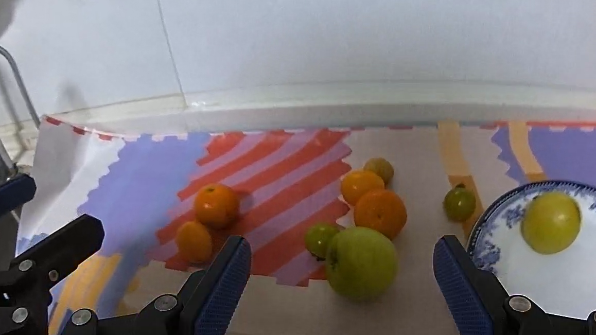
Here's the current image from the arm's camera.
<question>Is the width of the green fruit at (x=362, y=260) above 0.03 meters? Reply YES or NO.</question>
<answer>YES</answer>
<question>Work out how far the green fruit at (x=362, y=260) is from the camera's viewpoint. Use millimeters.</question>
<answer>185</answer>
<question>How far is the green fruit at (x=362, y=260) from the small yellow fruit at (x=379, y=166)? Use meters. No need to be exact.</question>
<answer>0.12</answer>
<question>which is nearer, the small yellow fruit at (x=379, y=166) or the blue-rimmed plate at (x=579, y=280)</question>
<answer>blue-rimmed plate</answer>
